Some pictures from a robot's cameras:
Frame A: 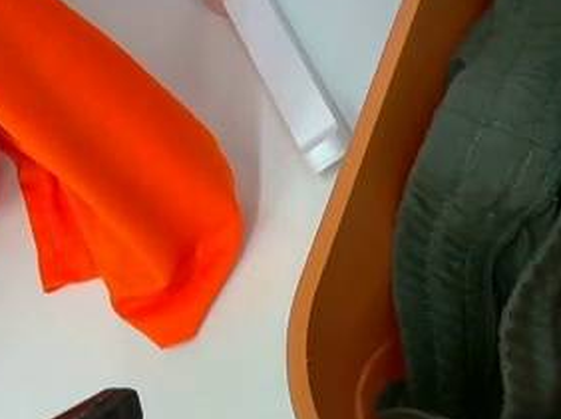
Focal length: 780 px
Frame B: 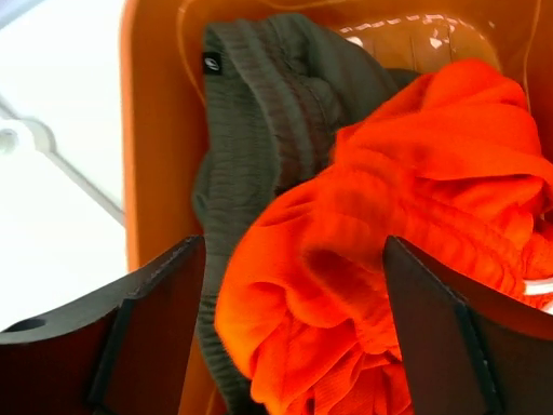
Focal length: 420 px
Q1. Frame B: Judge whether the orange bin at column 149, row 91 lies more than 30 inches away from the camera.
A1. no

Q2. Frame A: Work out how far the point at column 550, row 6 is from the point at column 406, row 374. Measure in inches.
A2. about 6.4 inches

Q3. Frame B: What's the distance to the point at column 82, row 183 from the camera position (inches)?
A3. about 17.3 inches

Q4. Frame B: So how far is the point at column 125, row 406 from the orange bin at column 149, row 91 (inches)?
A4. about 8.7 inches

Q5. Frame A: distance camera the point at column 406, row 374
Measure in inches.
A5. about 12.4 inches

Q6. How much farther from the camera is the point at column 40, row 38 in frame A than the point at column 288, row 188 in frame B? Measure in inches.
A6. 3.2 inches

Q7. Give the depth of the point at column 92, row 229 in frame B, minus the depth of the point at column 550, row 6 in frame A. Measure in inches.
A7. 4.1 inches

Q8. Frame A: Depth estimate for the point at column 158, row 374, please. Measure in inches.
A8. about 19.5 inches

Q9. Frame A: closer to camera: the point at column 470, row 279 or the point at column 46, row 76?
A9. the point at column 470, row 279

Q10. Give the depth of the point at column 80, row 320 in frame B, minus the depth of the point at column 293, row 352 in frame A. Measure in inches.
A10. -7.8 inches

